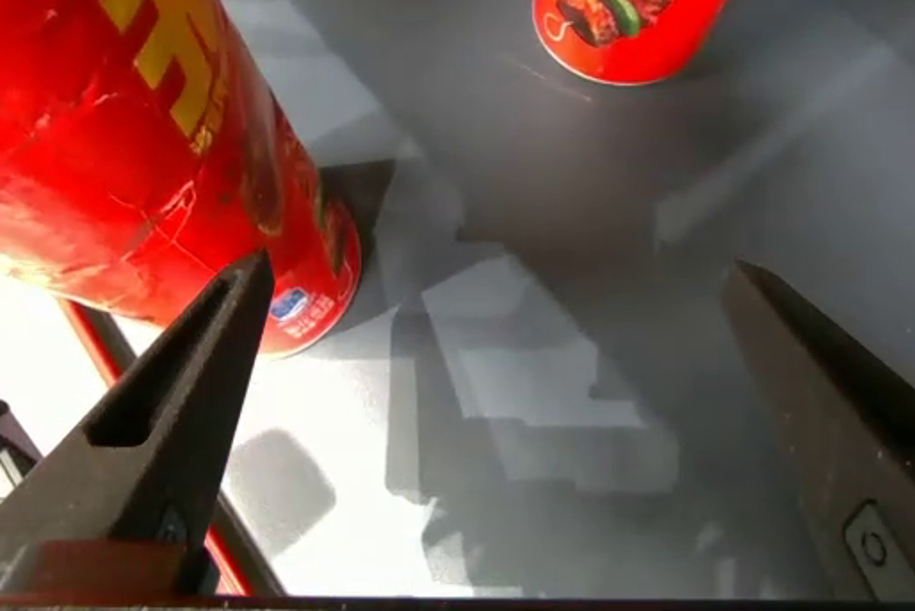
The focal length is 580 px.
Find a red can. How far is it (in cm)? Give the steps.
Location: (625, 20)
Endpoints: (536, 27), (709, 27)
Apparent span = 709 - 536 = 173 px
Real span ≈ 6.2 cm
Distance from the camera = focal length · real span / apparent span = 580 · 6.2 / 173 = 20.8 cm
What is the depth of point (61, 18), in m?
0.066
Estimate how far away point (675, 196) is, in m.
0.211
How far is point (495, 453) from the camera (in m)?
0.185
